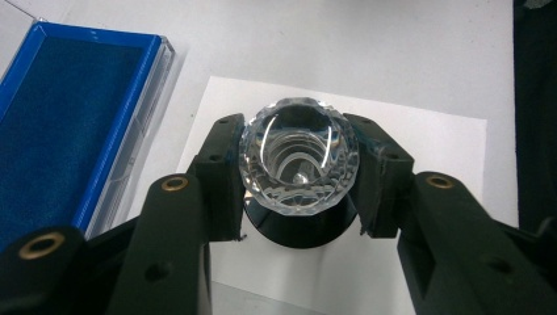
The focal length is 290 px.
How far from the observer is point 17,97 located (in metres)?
0.156

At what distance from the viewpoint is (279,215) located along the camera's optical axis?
0.365ft

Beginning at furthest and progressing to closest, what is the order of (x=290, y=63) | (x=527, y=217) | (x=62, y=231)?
1. (x=290, y=63)
2. (x=527, y=217)
3. (x=62, y=231)

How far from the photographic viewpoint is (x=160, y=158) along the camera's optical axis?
0.153 meters

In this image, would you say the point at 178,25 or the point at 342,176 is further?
the point at 178,25

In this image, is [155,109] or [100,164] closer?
[100,164]

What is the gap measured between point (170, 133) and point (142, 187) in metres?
0.032

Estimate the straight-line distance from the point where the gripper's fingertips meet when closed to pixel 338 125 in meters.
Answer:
0.021

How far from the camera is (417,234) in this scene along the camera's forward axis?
0.073 metres

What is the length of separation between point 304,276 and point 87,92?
14.8 centimetres

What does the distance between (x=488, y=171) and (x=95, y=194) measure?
0.611 ft

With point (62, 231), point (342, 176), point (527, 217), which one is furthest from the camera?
point (527, 217)

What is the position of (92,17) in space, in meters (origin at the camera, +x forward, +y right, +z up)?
(0.189, -0.125, 0.094)

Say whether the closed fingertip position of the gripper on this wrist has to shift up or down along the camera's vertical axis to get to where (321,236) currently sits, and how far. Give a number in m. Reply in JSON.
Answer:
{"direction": "down", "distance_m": 0.037}

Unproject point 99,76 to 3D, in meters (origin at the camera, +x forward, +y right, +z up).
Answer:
(0.156, -0.099, 0.045)

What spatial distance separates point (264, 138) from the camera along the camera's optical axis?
0.313 feet

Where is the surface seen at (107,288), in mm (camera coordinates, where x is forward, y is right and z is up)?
(64, -39, -29)

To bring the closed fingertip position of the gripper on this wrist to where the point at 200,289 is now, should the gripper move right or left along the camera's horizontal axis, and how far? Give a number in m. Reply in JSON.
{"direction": "left", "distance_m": 0.018}

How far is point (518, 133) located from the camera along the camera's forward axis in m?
0.142

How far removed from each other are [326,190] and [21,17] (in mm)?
246

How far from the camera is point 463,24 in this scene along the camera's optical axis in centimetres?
15.7

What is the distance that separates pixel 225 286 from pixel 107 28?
17.8 cm

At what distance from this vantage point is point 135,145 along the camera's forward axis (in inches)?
6.00

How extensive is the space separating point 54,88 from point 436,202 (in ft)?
0.627

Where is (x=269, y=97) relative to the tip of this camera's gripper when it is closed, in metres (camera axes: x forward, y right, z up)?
(0.049, -0.010, 0.028)

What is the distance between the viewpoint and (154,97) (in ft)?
0.525
